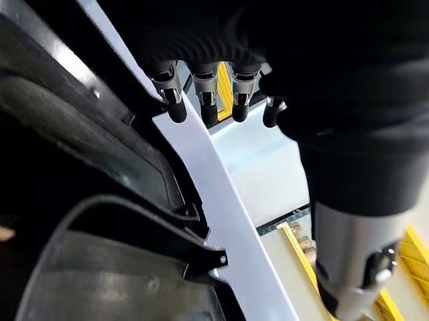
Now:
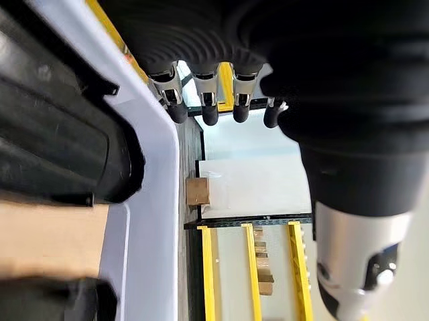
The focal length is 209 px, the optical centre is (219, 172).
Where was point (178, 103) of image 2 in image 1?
on the gripper
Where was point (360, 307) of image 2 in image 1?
on the gripper
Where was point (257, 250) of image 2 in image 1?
[302, 246]
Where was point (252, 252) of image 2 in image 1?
[299, 250]
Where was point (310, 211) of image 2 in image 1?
hidden
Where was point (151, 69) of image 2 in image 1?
on the gripper
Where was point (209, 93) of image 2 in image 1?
on the gripper
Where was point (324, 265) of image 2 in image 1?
on the gripper
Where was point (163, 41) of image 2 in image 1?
on the gripper
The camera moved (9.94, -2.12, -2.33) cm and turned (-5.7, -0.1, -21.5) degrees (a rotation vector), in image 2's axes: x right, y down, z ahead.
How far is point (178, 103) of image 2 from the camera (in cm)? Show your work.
Match in image 1: it moves with the camera, so can't triangulate
Depth by eye ≈ 15.8 cm
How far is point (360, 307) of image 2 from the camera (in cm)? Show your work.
Match in image 1: it moves with the camera, so can't triangulate
Depth by eye ≈ 8.6 cm
